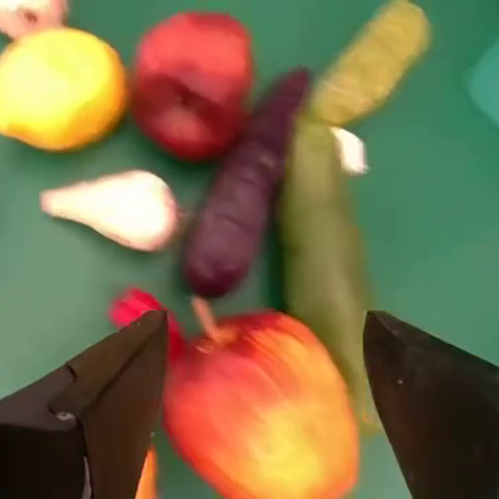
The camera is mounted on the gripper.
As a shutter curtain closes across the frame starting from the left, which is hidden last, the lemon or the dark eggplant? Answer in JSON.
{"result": "the dark eggplant"}

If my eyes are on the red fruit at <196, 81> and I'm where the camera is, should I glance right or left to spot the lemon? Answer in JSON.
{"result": "left"}

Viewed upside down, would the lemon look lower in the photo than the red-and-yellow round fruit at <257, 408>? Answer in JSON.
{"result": "yes"}

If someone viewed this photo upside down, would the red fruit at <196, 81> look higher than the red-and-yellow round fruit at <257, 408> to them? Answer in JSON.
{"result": "no"}

